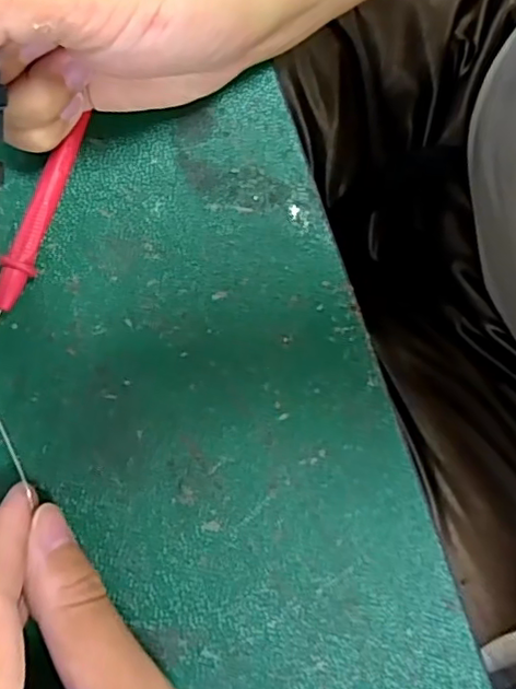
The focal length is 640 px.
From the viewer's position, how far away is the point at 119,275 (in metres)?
0.236

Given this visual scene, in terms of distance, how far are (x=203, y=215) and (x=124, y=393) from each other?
7.3 cm

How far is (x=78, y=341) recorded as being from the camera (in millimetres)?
232

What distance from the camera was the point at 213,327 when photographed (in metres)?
0.243

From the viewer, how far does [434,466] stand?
43.5 cm

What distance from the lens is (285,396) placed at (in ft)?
0.811

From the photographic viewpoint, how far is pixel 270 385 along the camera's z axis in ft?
0.809

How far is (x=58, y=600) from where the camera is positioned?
0.192 meters

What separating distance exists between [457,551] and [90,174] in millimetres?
306

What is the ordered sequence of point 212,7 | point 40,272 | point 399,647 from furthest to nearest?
point 399,647
point 40,272
point 212,7

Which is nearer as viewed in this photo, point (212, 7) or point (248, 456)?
point (212, 7)

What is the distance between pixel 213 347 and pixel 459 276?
240mm

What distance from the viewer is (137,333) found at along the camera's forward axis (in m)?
0.237

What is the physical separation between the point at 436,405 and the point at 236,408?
24.1cm

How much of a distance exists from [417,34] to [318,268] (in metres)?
0.257

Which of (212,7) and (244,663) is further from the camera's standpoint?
(244,663)

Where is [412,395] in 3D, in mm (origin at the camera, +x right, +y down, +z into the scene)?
(92, 25, 460)

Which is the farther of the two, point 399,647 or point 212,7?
point 399,647

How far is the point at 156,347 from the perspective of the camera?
0.238m

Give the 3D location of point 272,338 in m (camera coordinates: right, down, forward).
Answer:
(0.003, -0.005, 0.247)

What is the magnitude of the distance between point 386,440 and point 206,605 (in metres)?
0.084

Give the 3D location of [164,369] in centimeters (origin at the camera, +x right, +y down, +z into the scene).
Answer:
(-3.6, 0.7, 23.9)

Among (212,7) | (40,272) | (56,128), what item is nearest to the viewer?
(212,7)
